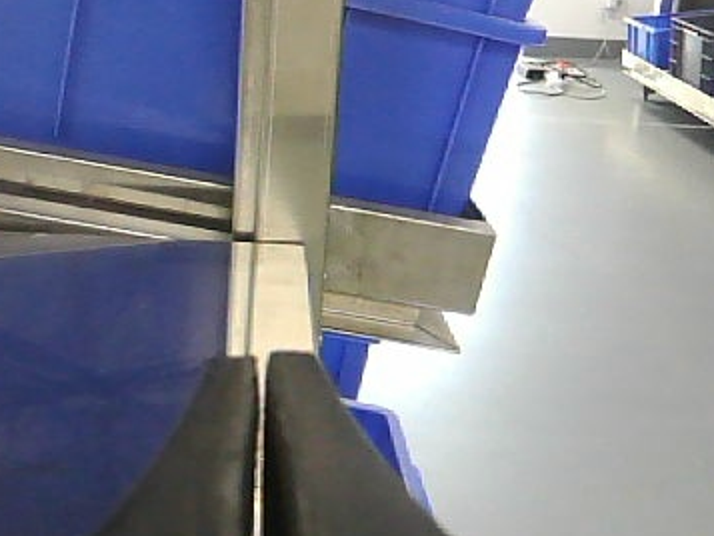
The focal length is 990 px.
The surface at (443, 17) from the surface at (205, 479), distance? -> 65.0 cm
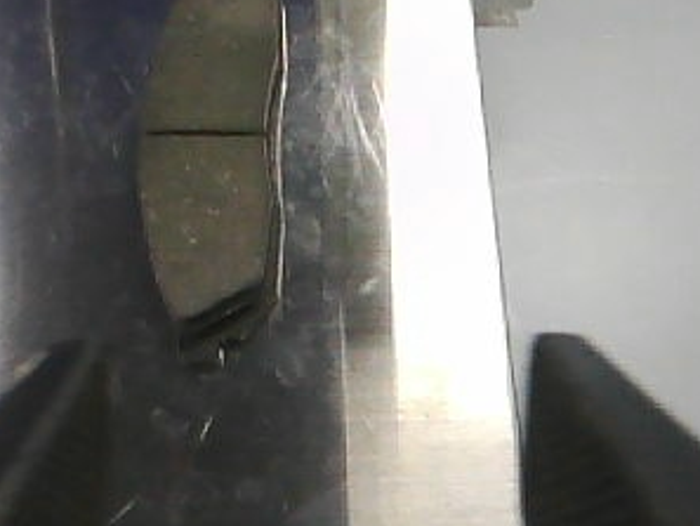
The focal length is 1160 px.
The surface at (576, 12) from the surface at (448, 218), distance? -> 95.7 cm
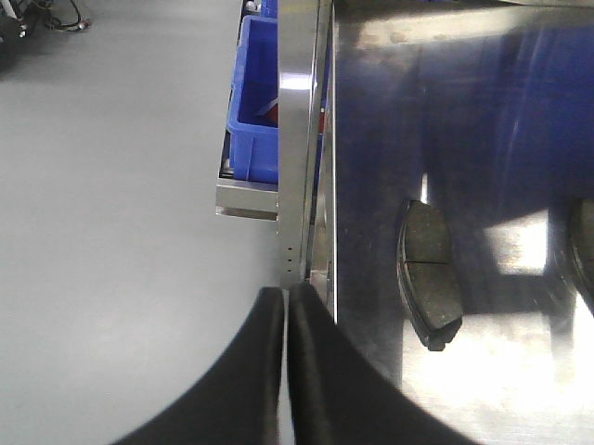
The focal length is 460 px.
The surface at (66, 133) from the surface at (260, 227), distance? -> 72.3 cm
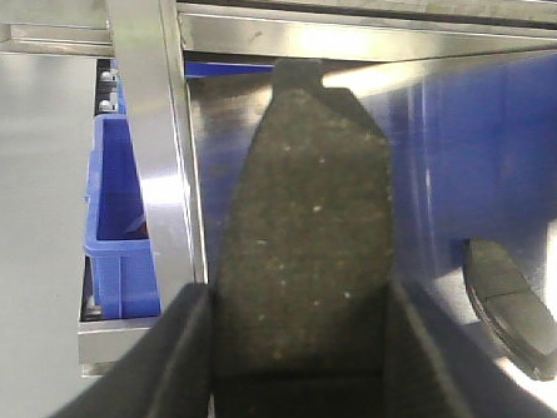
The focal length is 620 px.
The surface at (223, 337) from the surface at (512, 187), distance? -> 44.3 cm
